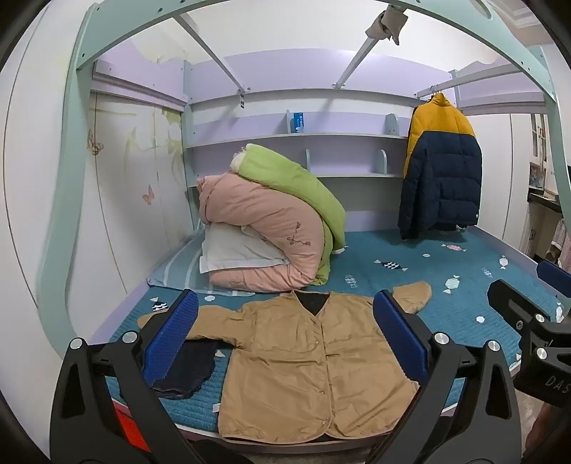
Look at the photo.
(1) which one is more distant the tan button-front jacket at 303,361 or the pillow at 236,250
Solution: The farther one is the pillow.
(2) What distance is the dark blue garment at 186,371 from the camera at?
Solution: Depth: 43.1 centimetres.
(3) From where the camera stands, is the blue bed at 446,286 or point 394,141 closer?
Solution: Should be the blue bed at 446,286.
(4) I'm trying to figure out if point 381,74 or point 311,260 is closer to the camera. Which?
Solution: Point 311,260 sits closer.
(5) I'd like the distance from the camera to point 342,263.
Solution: Maybe 105.6 centimetres.
